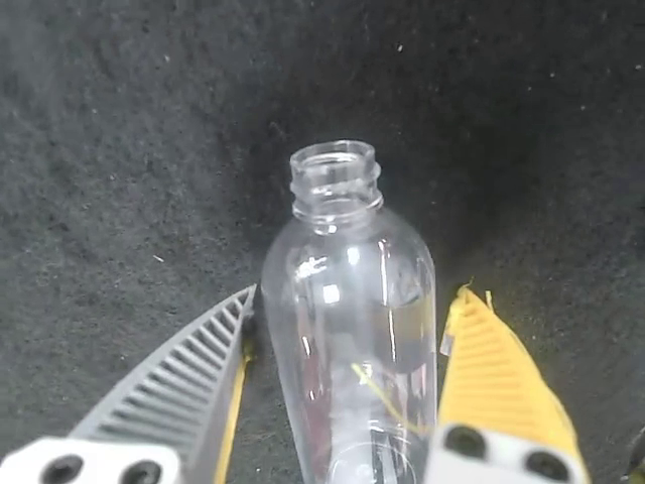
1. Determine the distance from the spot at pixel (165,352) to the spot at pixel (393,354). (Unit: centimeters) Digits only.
5.1
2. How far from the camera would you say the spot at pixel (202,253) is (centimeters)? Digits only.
13.2
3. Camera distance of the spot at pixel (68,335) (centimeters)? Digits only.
14.5
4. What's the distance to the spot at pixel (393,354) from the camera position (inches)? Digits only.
4.1
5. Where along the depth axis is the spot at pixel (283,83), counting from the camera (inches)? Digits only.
4.4
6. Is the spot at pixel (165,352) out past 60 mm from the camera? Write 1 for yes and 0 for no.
1
